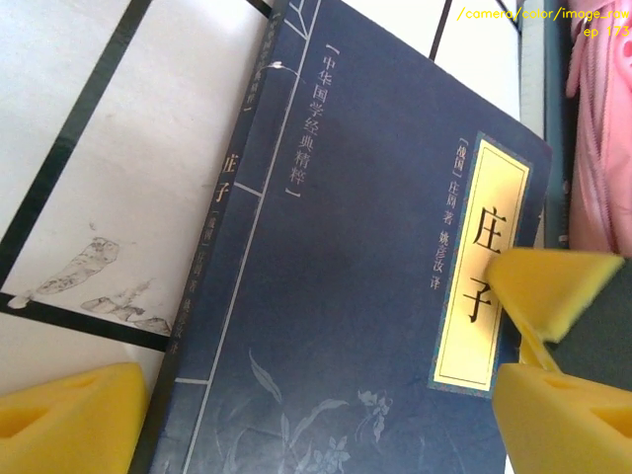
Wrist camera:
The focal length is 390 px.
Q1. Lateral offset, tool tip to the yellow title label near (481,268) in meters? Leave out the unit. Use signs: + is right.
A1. 0.061

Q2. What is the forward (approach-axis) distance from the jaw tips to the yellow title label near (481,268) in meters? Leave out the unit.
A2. 0.058

